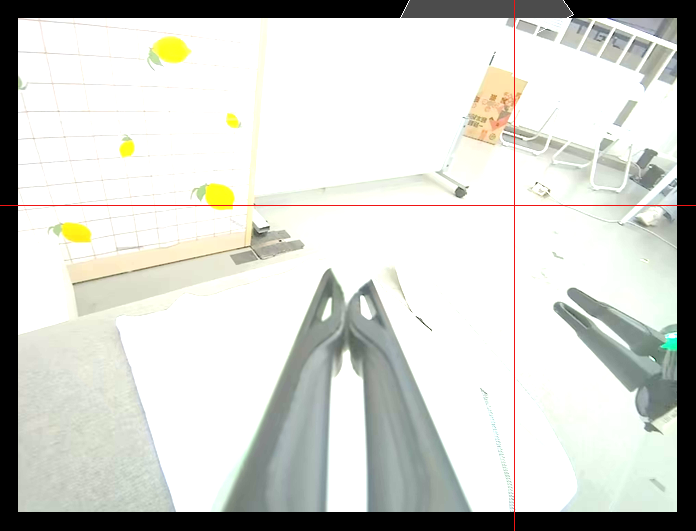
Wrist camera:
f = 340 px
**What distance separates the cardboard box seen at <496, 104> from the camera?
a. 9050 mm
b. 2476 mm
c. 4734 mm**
b

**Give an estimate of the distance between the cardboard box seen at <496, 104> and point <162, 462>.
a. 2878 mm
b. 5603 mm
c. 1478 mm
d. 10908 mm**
a

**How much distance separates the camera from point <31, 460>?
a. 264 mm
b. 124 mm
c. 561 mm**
a

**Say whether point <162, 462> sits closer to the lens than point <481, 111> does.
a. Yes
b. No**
a

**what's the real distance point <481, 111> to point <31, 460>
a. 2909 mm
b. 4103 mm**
a

